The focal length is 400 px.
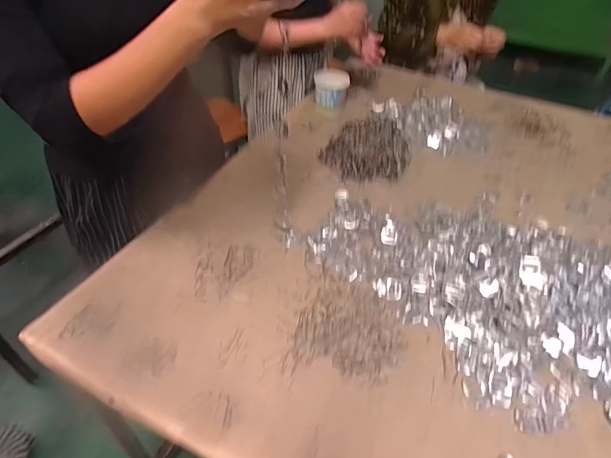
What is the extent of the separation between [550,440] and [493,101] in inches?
37.70

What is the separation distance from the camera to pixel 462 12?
1341mm

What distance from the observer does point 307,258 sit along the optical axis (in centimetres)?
69.2

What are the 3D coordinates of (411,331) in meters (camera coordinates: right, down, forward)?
(0.158, 0.152, 0.596)

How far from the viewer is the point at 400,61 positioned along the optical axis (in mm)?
1405

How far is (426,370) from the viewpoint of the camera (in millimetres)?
554

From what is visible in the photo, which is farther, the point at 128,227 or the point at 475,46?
the point at 475,46

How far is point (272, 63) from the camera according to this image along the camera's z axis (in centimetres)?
106.5

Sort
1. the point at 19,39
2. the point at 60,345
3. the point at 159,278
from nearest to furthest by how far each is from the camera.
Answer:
1. the point at 19,39
2. the point at 60,345
3. the point at 159,278

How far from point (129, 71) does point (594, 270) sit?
759 mm

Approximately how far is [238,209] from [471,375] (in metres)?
0.483

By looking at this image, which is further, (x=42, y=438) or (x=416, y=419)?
(x=42, y=438)

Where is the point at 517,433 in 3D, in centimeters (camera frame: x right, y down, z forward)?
(26.3, 25.4, 49.7)

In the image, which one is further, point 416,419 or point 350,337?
point 350,337

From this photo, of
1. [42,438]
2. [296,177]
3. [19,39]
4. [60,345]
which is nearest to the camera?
[19,39]

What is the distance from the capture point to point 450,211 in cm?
75.6

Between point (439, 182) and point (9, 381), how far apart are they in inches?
57.00

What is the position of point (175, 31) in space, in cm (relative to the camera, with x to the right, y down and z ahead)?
(-14.3, -21.7, 43.9)

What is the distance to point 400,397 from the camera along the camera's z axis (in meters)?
0.529

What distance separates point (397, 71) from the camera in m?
1.333

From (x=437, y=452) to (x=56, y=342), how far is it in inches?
20.48

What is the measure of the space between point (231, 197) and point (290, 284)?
9.51 inches

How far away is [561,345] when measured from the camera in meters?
0.578
